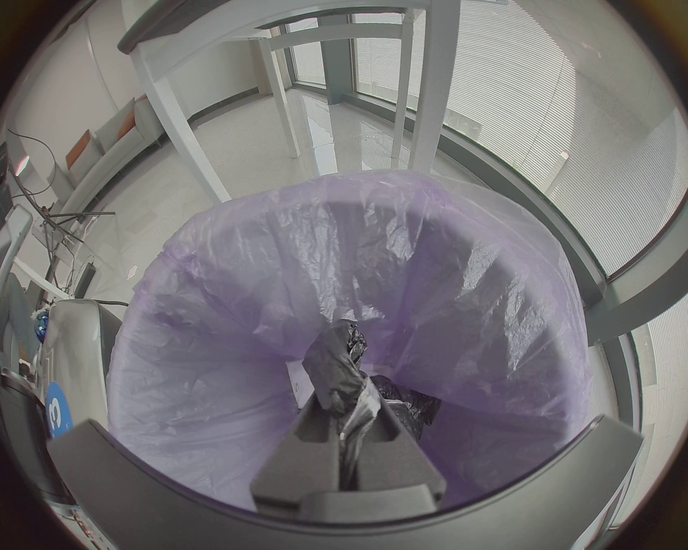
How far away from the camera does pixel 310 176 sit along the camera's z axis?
1.569 ft
